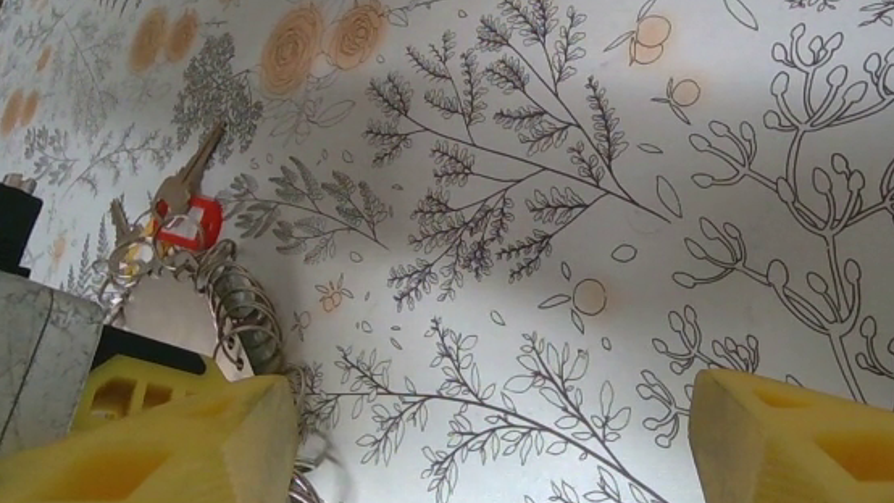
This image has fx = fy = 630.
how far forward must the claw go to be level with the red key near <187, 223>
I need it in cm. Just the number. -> 16.8
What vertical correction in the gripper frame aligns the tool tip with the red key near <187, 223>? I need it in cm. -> down 6.8
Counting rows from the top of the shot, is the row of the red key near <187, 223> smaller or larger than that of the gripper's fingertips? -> smaller
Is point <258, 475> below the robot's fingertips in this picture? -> yes
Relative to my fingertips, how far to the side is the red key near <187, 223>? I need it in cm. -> left 13.0
